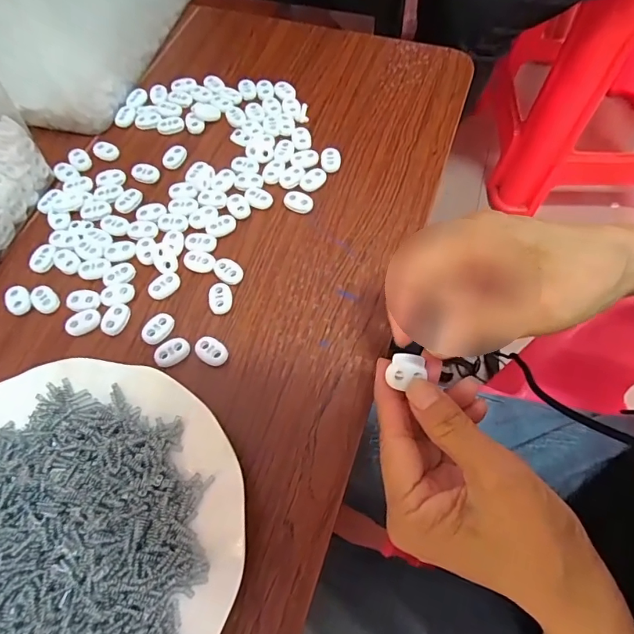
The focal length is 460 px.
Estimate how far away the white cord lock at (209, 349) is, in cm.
29.0
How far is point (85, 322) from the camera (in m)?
0.303
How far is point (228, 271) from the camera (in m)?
0.316
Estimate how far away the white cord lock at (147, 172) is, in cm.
36.4
